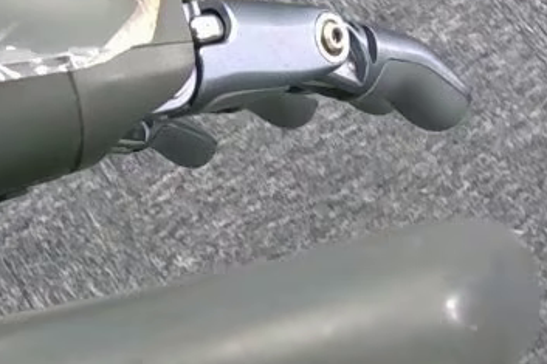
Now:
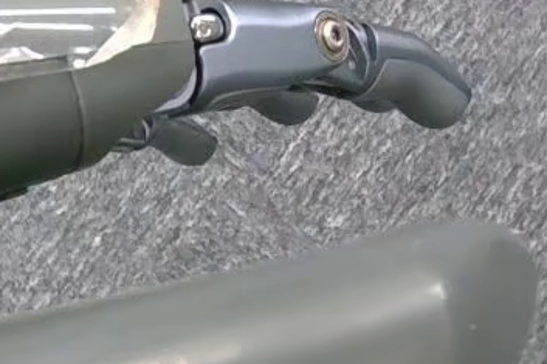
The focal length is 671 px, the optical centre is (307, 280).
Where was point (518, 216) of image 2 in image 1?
hidden
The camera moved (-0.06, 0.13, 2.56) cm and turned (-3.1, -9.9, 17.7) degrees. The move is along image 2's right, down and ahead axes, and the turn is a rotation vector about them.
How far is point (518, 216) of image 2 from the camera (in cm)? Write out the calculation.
Match in image 1: hidden, so can't triangulate
Estimated depth: about 38.3 cm
